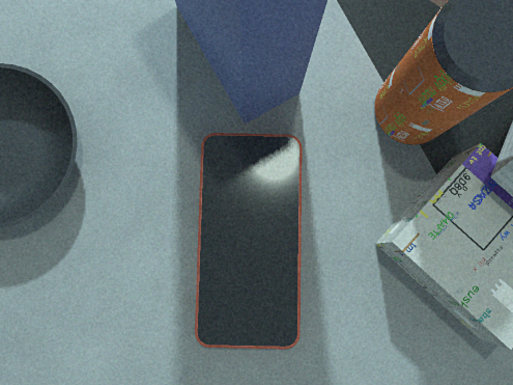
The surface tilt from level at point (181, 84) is 0°.
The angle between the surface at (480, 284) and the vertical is 90°.
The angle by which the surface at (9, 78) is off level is 56°.
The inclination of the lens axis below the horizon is 83°.
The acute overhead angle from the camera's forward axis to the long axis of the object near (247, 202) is 4°.
